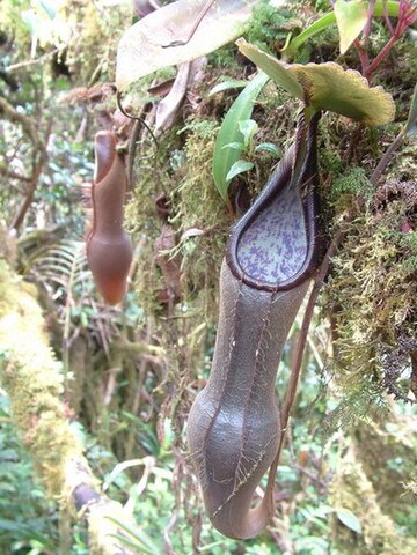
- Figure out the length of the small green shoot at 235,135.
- 6.5cm.
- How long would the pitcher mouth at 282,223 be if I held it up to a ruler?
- 8.2cm.
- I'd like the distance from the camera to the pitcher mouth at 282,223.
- 37.7cm.
